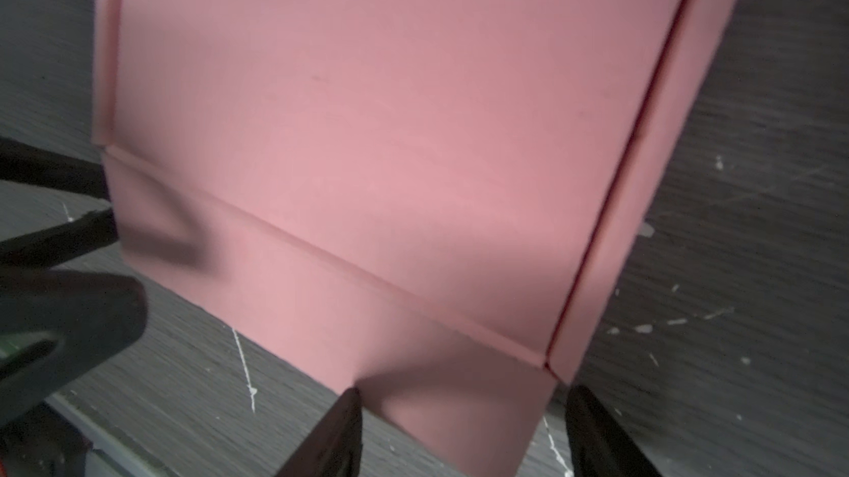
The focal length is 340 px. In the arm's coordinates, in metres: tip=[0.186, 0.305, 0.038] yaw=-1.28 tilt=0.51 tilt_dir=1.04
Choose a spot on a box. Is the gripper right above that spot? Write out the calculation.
Box: at (396, 111)
Going straight down, the gripper lands at: (462, 403)
Gap right in the image ≈ -0.009 m
Gap up in the image ≈ 0.072 m
Image right, in the arm's axes = (cos(yaw), sin(yaw)) = (cos(-1.28), sin(-1.28)) = (0.287, -0.958)
Image up, in the arm's axes = (-sin(yaw), cos(yaw)) = (0.958, 0.287)
Move = gap right · image right + gap up · image up = -0.009 · (0.287, -0.958) + 0.072 · (0.958, 0.287) = (0.066, 0.029) m
Goal = tip + move = (0.186, 0.305) + (0.066, 0.029) = (0.252, 0.334) m
Length of the move = √(0.066² + 0.029²) = 0.072 m
Lined up (within 0.02 m)? 0.072 ≥ 0.02, so no
